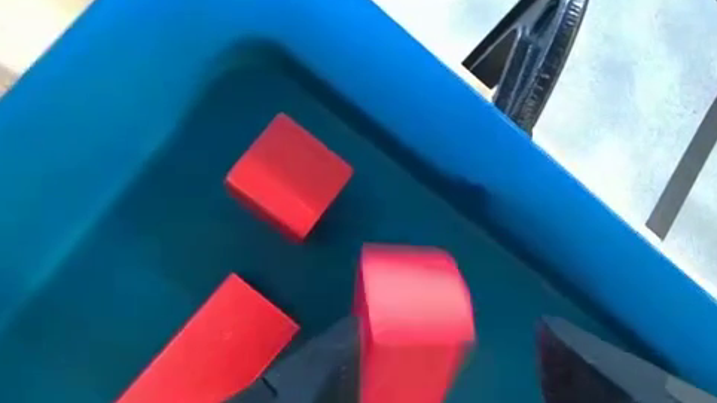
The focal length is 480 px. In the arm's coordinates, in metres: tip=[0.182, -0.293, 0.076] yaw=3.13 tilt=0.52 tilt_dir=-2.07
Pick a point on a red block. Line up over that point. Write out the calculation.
Red block: pixel (287, 177)
Going straight down, the gripper lands at: (378, 319)
Gap right in the picture ≈ -0.038 m
Gap up in the picture ≈ 0.048 m
Picture right, in the arm's axes = (cos(yaw), sin(yaw)) = (cos(3.13), sin(3.13)) = (-1.000, 0.012)
Picture up, in the arm's axes = (-sin(yaw), cos(yaw)) = (-0.012, -1.000)
Move = gap right × picture right + gap up × picture up = -0.038 × (-1.000, 0.012) + 0.048 × (-0.012, -1.000) = (0.037, -0.048) m
New position = tip + move = (0.182, -0.293) + (0.037, -0.048) = (0.219, -0.341) m
Length of the move = √(0.037² + (-0.048)²) = 0.061 m
Already lined up (within 0.02 m)? 0.061 ≥ 0.02, so no
